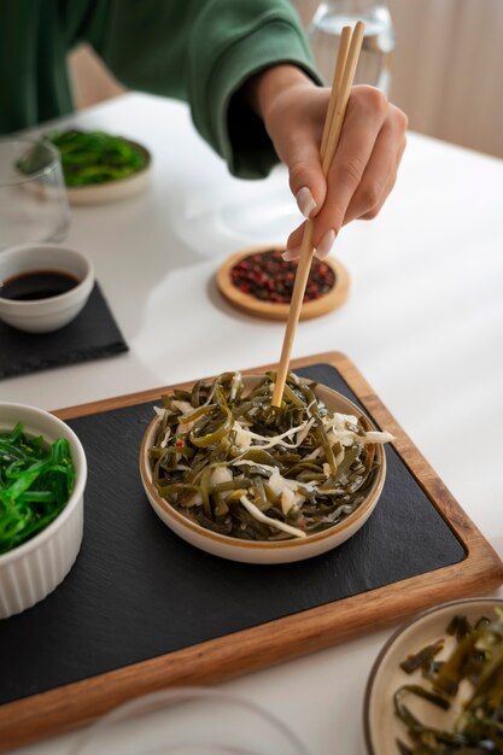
> The small wooden plate located at 273,306 — depth? Use inches. Answer in a sentence.
I'd say 32.8 inches.
> Straight-line distance, the small wooden plate located at 273,306 to the wooden chopstick located at 326,158? Use inches. Answer in a sentence.
I'd say 6.4 inches.
> What is the true length of the small wooden plate located at 273,306, not its size in pixels? Use inches. Answer in a sentence.
I'd put the small wooden plate located at 273,306 at 3.7 inches.
> In this picture, how far from the camera is the wooden chopstick located at 326,158? Use inches. Tell me briefly.
Somewhere near 27.3 inches.
